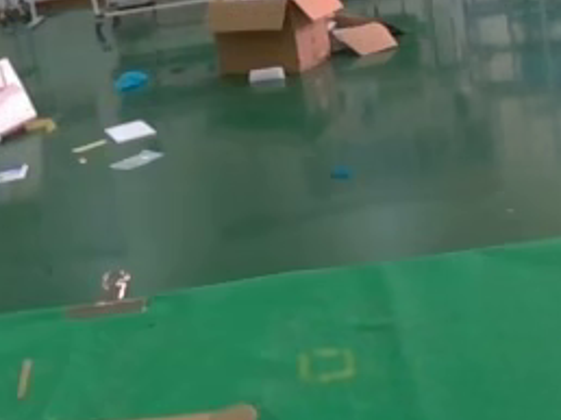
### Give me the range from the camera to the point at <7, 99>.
164.1 in

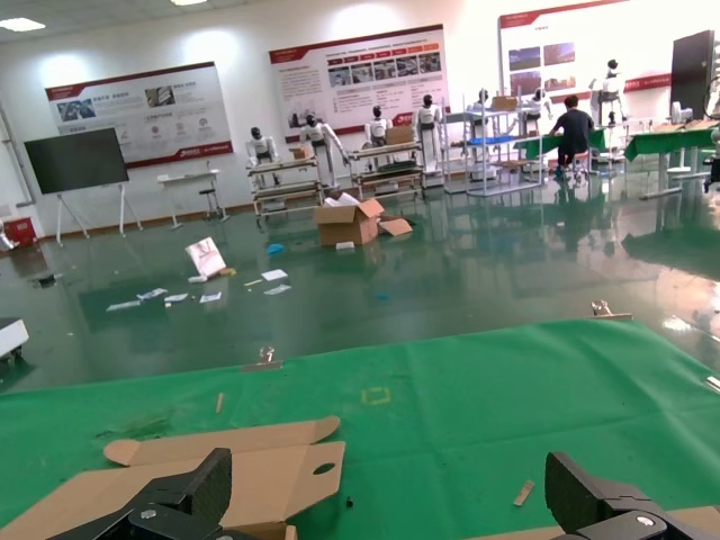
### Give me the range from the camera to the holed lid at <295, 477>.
17.9 in

